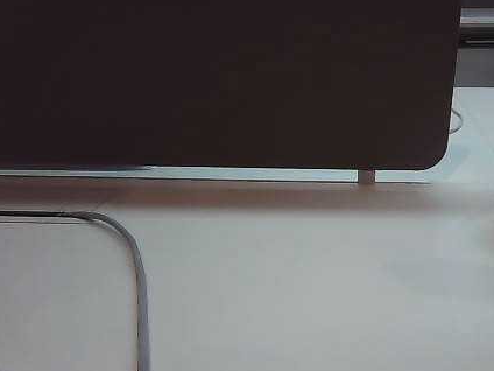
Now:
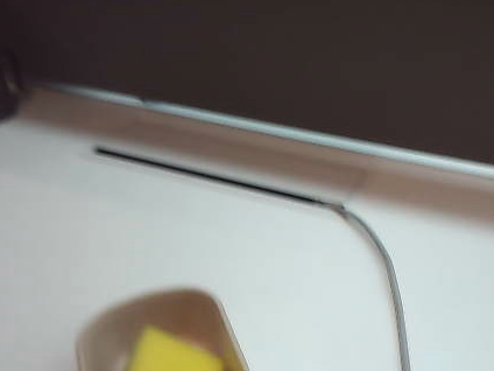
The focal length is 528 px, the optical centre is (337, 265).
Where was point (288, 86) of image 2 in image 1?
[18, 110]
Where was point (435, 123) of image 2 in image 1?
[172, 123]
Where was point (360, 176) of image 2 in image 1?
[113, 193]
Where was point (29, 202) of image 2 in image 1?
out of view
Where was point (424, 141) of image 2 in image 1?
[168, 146]
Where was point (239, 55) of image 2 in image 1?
out of view
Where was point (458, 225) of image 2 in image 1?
[210, 211]
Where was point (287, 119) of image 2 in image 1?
[25, 148]
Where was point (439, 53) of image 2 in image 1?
[155, 48]
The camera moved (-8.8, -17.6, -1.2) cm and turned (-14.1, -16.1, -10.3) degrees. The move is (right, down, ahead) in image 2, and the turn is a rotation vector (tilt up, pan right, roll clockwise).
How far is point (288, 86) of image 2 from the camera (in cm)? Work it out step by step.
In image 1: (18, 110)
Lens distortion: small
With the camera's turn undone = (18, 110) rotated by (14.1, 16.1, 10.3) degrees = (214, -61)
Parallax in y = -61 - 86 = -147 px
Pixels from centre = -61 - 265 = -326 px
Depth = (focal length × move down - pixels from centre × move ahead) / parallax = (528 × (-17.6) - (-326) × (-1.2)) / (-147) = (-9292.8 - 391.2) / (-147) = -9684 / (-147) = 65.9 cm
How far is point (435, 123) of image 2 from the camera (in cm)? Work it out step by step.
In image 1: (172, 123)
Lens distortion: small
With the camera's turn undone = (172, 123) rotated by (14.1, 16.1, 10.3) degrees = (358, -37)
Parallax in y = -37 - 123 = -160 px
Pixels from centre = -37 - 265 = -302 px
Depth = (focal length × move down - pixels from centre × move ahead) / parallax = (528 × (-17.6) - (-302) × (-1.2)) / (-160) = (-9292.8 - 362.4) / (-160) = -9655.2 / (-160) = 60.3 cm
